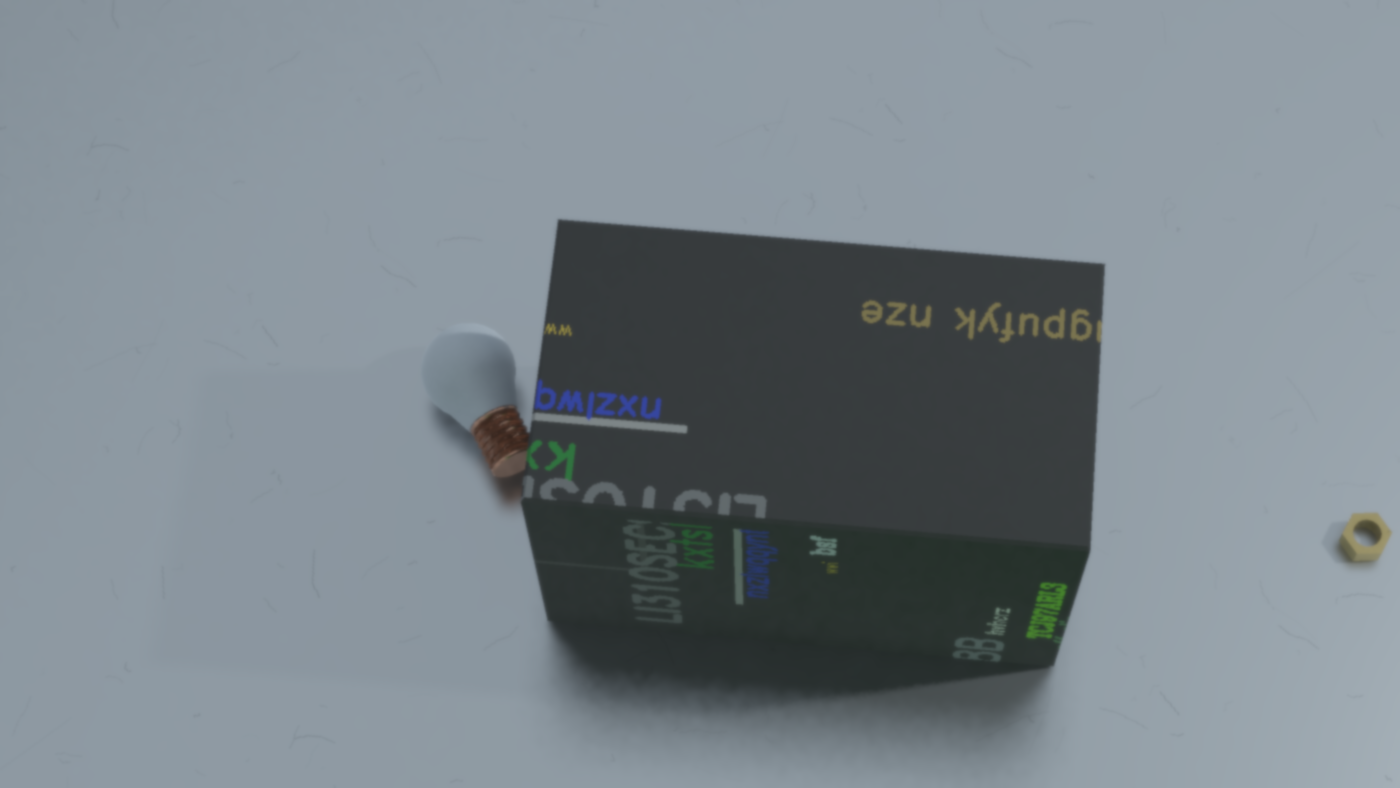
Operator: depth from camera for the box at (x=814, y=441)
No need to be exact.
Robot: 568 mm
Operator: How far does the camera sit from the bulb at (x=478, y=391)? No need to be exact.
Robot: 638 mm
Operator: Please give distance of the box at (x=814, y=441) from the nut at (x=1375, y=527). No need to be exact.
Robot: 147 mm
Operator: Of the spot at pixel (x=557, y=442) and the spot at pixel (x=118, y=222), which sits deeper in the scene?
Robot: the spot at pixel (x=118, y=222)
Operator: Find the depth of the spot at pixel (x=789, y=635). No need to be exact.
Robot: 628 mm
